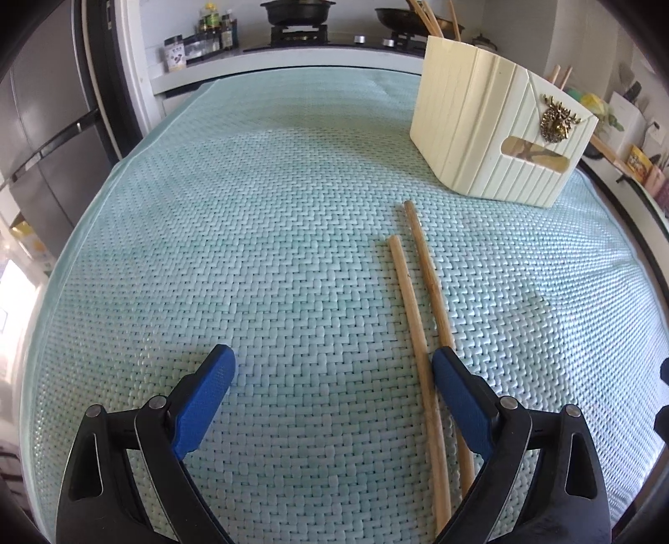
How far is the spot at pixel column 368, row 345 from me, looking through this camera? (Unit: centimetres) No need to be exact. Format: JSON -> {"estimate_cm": 12}
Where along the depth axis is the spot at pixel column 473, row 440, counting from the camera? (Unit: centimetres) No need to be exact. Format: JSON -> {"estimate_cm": 7}
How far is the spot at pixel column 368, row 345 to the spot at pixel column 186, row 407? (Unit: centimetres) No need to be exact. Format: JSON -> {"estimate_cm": 8}
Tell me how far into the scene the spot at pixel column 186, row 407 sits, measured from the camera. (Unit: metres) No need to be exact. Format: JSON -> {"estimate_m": 0.07}
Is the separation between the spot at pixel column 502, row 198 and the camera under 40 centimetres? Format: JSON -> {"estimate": true}
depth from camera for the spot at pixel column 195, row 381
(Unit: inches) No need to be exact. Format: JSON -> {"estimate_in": 3}
